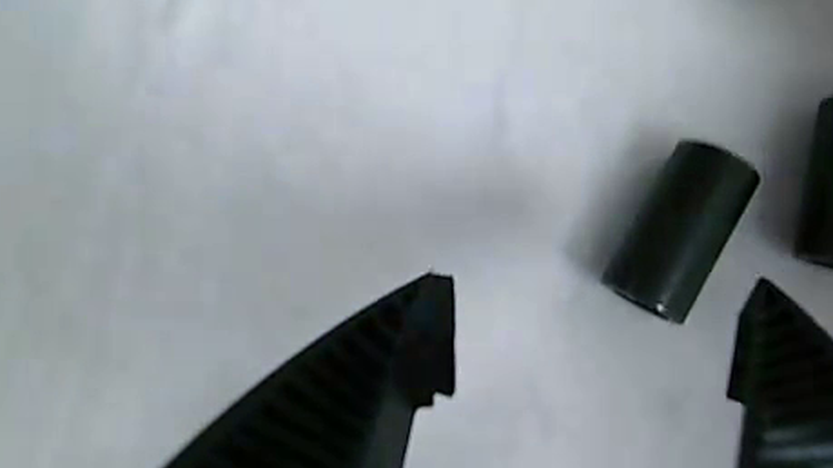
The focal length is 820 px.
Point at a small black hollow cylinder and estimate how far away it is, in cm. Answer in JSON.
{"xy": [665, 258], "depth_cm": 15.0}
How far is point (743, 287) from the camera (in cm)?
16.4
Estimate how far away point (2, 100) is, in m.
0.16
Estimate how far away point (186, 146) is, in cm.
16.3
